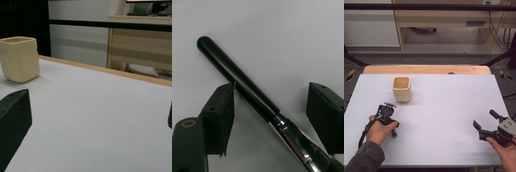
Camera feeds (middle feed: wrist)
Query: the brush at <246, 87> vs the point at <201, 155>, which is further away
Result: brush at <246, 87>
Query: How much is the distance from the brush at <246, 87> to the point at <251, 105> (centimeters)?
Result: 1.2
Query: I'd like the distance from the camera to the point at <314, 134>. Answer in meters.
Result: 0.101
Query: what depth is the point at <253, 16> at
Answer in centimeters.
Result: 11.3
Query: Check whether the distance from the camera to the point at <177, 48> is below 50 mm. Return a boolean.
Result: False
